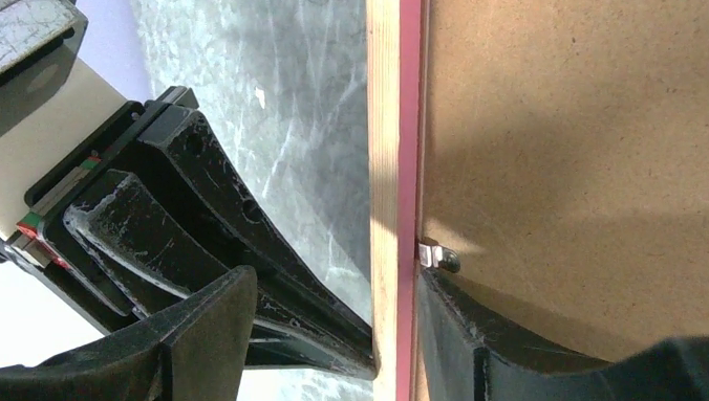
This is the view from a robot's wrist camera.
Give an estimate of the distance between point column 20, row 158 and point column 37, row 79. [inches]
1.2 in

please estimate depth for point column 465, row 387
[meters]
0.082 m

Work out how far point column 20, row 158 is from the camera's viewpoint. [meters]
0.127 m

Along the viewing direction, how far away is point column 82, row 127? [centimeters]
14.1 cm

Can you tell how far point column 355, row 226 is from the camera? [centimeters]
20.6 cm

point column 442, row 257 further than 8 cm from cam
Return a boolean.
true

